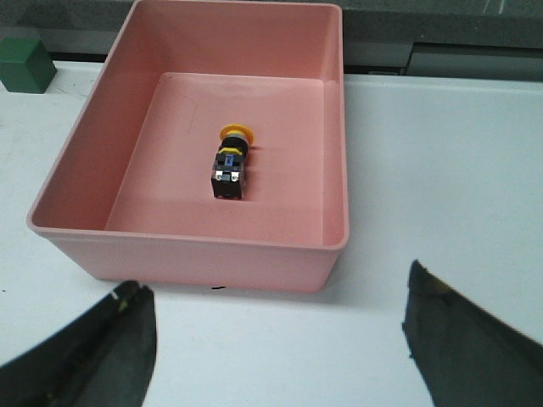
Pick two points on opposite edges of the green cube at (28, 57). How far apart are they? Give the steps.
True size ~ 6.6 cm
Edges: (28, 38), (28, 92)
Apparent size = 92 - 38 = 54 px
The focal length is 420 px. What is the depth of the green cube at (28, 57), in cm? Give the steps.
Depth = focal length * true size / apparent size = 420 * 6.6 / 54 = 51.3 cm
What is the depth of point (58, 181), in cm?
34.6
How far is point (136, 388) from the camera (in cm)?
10.2
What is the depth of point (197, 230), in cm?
42.3
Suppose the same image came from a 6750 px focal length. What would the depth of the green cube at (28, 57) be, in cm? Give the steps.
Depth = focal length * true size / apparent size = 6750 * 6.6 / 54 = 825.0 cm
